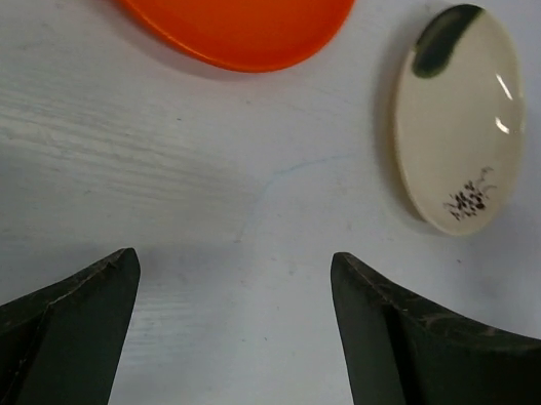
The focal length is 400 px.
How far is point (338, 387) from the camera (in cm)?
25.1
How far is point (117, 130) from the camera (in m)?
0.165
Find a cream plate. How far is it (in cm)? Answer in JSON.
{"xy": [461, 112], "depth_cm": 28.9}
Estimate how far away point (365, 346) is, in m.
0.104
